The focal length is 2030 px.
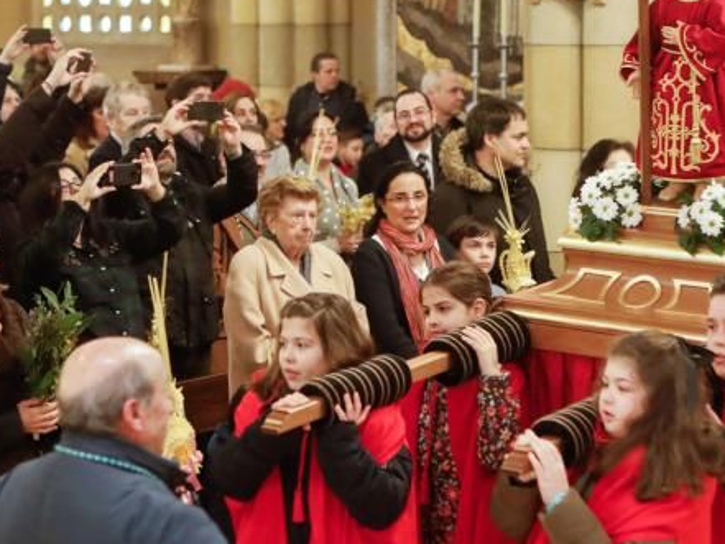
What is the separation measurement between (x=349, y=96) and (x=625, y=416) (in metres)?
9.27

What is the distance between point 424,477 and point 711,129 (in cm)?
142

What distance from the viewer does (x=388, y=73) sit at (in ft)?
55.1

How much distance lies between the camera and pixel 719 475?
4807 millimetres

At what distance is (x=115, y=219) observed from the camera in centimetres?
697

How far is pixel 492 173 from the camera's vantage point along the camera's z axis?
832cm

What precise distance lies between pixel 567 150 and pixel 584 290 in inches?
204

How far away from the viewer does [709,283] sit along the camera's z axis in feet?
19.2

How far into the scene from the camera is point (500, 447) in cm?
536

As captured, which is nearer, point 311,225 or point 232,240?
point 311,225

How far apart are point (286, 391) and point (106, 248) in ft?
6.12

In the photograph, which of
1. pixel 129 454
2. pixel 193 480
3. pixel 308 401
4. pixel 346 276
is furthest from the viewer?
pixel 346 276

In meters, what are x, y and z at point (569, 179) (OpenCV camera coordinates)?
(1.12, -0.50, 11.05)

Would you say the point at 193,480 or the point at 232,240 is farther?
the point at 232,240

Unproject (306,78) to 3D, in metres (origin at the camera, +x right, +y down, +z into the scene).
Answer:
(-0.46, -1.61, 16.84)

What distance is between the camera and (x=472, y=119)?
8308mm

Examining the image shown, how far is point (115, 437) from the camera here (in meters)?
3.77

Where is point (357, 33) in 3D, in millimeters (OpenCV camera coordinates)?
(-41, -2011, 17079)

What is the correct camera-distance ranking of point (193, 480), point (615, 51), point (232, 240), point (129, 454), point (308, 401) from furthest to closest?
point (615, 51) → point (232, 240) → point (193, 480) → point (308, 401) → point (129, 454)

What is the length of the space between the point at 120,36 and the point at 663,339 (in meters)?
14.6

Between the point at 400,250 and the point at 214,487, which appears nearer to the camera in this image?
the point at 214,487

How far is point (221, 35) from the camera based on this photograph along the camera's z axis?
17.8 meters

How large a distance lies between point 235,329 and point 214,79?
26.2 ft
